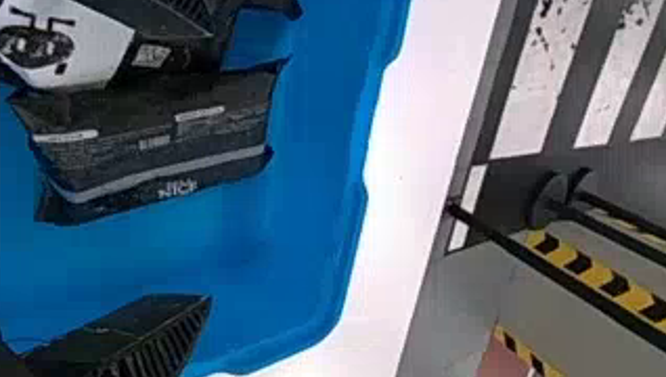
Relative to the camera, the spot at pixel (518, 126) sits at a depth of 6.2 ft.
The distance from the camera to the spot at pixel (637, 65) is 7.5 ft.
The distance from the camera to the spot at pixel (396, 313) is 1.7 ft.
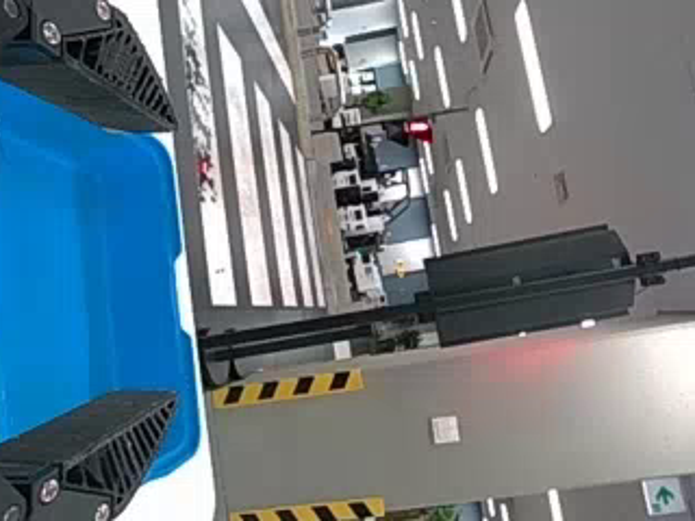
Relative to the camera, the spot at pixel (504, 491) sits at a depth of 7.4 ft.
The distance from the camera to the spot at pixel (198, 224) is 8.8 ft.
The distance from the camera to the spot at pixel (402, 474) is 7.6 ft.
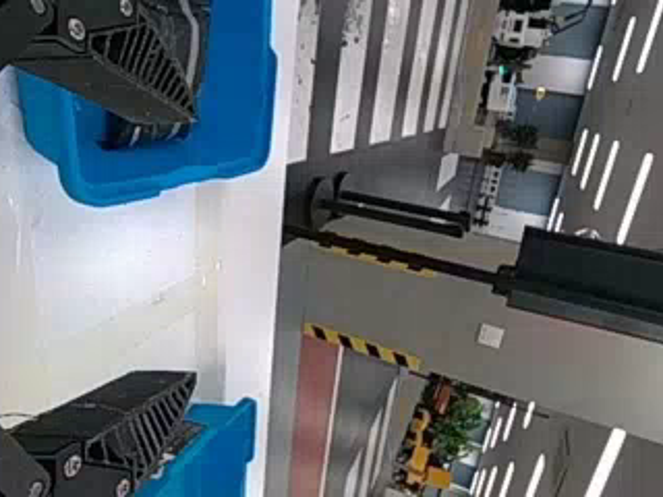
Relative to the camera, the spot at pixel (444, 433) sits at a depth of 31.4 ft.
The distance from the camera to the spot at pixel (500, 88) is 27.4 ft.
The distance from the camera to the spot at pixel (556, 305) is 5.5 ft.
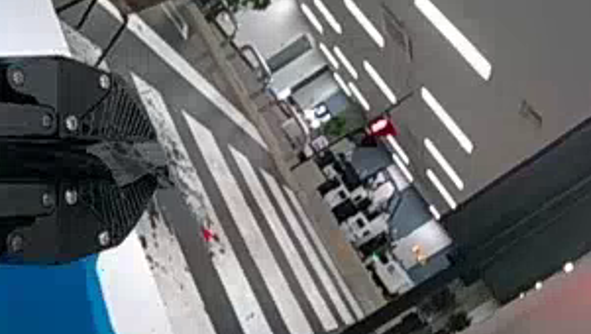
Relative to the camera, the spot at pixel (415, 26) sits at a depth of 16.9 ft.
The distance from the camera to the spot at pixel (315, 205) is 23.6 ft.
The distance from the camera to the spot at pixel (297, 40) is 21.9 ft.
